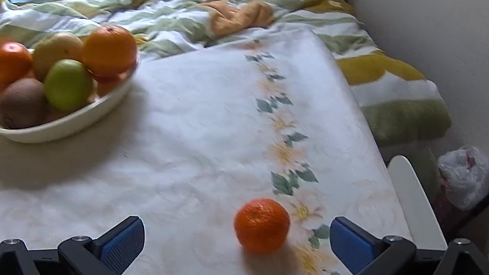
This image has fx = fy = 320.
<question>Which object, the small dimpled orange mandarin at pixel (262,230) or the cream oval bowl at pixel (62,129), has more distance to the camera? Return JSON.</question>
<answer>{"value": "cream oval bowl"}</answer>
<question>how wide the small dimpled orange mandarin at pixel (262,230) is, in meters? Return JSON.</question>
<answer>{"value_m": 0.035}</answer>
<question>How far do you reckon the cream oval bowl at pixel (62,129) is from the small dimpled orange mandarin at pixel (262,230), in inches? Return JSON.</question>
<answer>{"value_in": 7.6}</answer>
